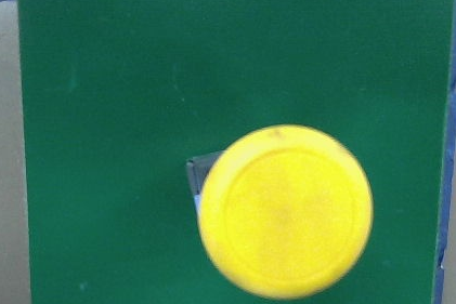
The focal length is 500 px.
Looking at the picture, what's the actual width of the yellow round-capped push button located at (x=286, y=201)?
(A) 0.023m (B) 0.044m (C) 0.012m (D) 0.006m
(B) 0.044m
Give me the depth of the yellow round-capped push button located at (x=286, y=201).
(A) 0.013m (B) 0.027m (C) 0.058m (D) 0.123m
(D) 0.123m
